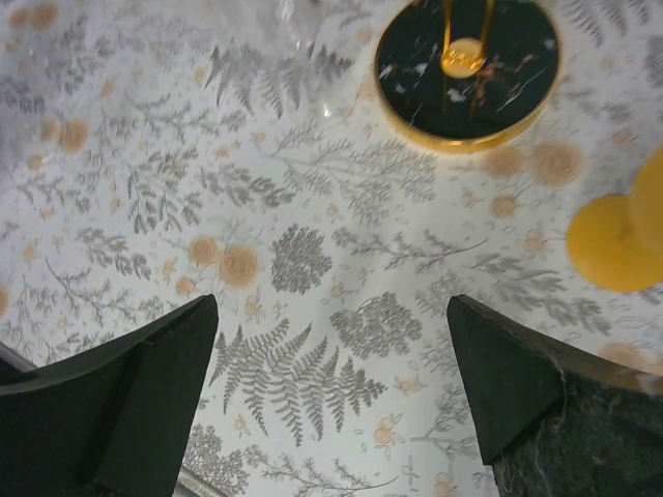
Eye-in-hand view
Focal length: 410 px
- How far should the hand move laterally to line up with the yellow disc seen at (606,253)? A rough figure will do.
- 21 centimetres right
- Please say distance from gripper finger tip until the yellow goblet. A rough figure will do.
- 27 centimetres
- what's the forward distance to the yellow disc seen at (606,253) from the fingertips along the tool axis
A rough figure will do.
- 12 centimetres
